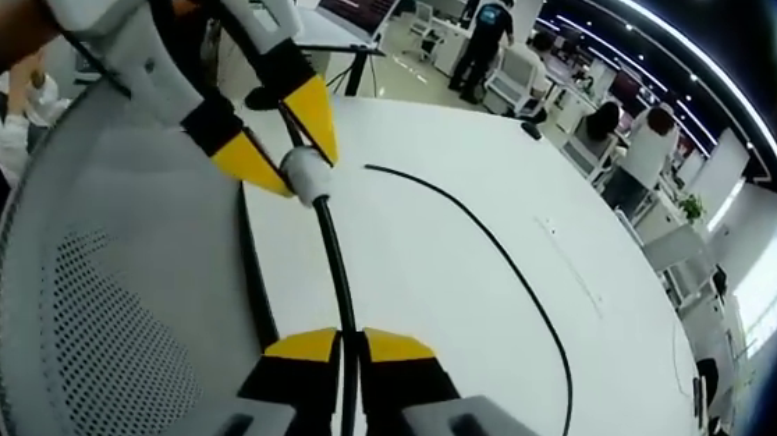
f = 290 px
Determine whether the gland is wider than 0.04 metres. True or false? false
